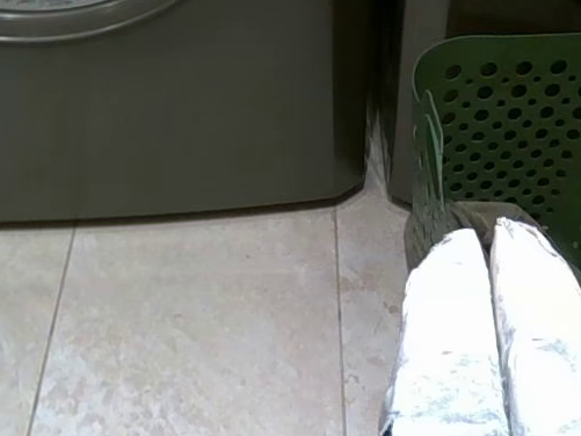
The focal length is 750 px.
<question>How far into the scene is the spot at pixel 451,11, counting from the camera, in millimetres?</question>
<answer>791 mm</answer>
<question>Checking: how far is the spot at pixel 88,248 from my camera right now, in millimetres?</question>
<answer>1039 mm</answer>
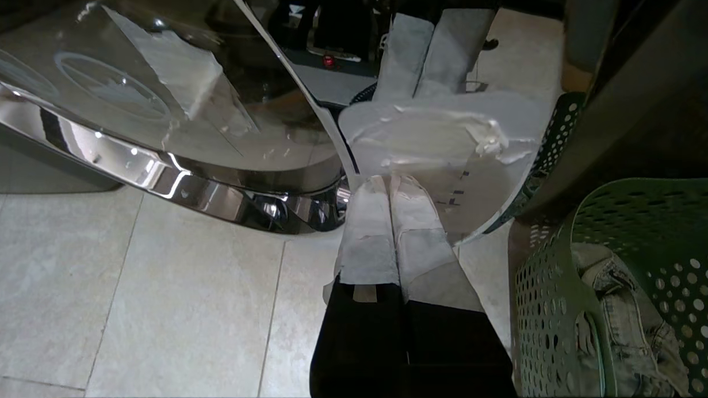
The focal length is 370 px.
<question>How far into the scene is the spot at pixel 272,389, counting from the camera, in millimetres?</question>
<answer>686 mm</answer>
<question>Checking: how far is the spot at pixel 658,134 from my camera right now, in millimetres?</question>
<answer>365 mm</answer>
